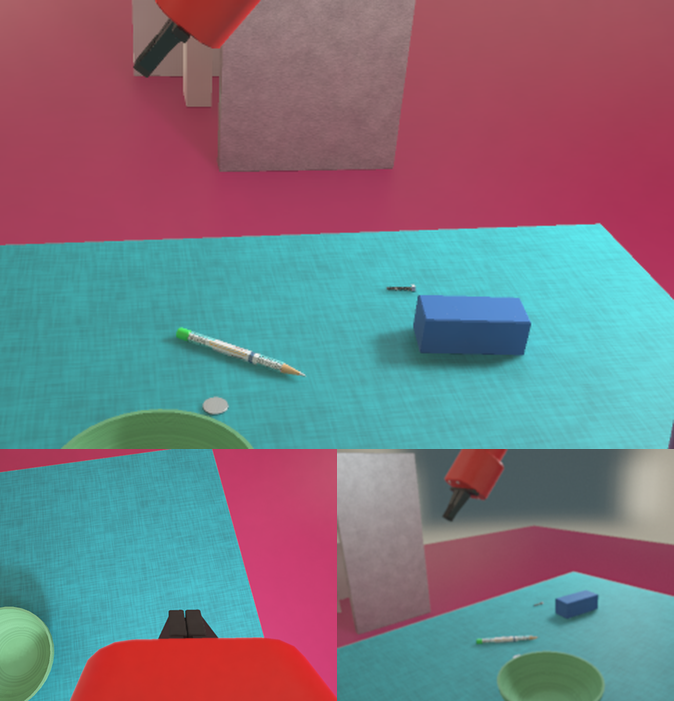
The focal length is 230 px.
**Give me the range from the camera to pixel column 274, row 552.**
roughly 121.7 cm

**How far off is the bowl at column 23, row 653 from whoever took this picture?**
roughly 35.1 cm

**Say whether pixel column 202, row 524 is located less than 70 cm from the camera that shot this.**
yes

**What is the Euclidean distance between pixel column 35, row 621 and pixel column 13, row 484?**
roughly 26.3 cm

